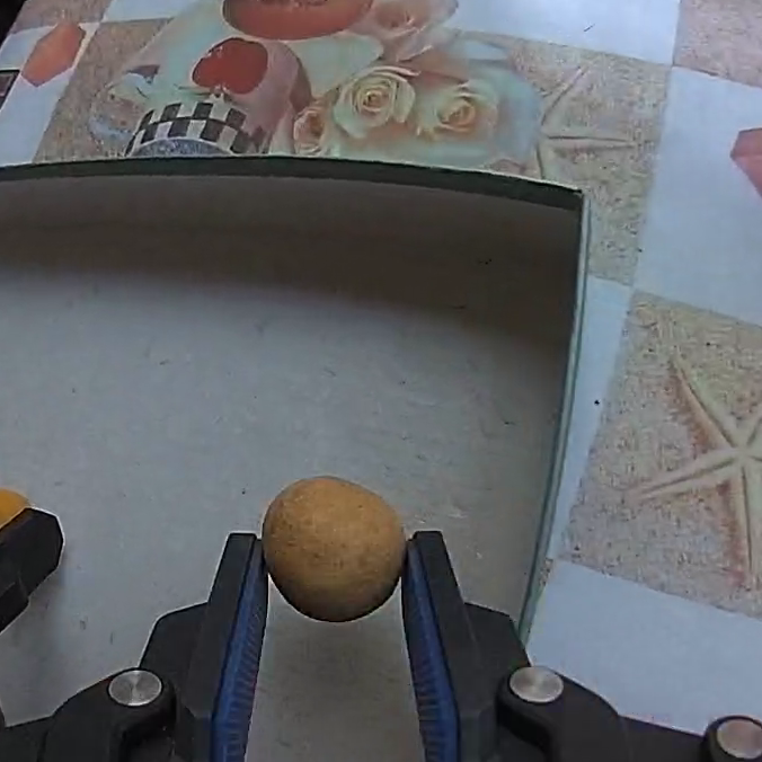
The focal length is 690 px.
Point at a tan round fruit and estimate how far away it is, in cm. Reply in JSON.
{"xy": [331, 535], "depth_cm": 11.1}
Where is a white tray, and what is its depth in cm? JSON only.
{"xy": [143, 347], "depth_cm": 18.3}
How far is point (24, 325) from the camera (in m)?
0.20
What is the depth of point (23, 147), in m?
0.23
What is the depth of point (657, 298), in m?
0.14
